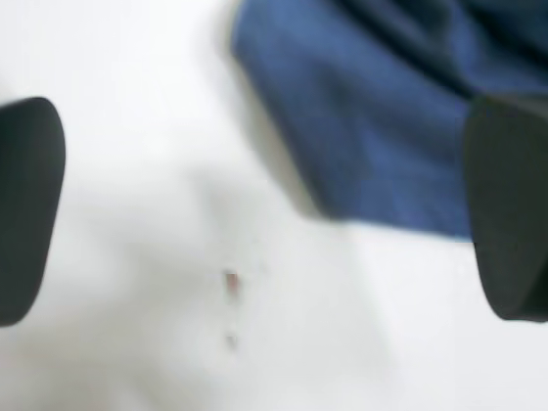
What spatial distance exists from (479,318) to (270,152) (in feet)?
0.29

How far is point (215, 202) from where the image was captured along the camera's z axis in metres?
0.19

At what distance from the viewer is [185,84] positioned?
19.5 centimetres

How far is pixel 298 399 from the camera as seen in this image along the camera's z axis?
179mm

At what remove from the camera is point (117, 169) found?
19.4 centimetres

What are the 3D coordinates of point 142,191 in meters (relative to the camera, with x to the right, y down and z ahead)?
(-0.048, -0.005, 0.193)

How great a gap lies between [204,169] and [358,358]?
8.4 cm

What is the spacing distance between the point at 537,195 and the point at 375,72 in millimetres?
125

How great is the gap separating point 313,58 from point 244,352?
0.11 meters

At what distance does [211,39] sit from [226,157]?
0.149 ft

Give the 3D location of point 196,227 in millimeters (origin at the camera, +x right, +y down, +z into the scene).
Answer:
(-28, 7, 190)

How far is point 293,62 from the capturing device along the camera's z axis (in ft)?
0.63

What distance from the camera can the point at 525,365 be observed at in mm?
175

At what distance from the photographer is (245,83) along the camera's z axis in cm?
19.4

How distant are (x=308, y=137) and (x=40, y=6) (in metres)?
0.12

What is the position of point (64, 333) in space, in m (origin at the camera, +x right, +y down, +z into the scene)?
(-0.072, 0.044, 0.188)

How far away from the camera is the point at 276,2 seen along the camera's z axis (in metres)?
0.20

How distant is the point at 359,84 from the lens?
19.0 cm
